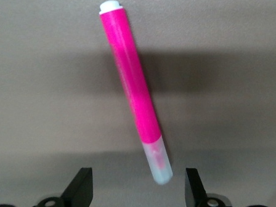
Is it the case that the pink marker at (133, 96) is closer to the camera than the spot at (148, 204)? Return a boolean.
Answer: true
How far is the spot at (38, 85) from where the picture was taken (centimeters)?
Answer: 17.1 cm
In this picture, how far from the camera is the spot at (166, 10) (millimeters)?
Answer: 149 mm
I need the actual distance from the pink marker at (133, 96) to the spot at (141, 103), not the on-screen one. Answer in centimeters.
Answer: 0.7 cm
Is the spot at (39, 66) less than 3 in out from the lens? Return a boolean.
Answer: false
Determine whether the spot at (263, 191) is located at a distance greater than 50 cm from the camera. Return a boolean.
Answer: false
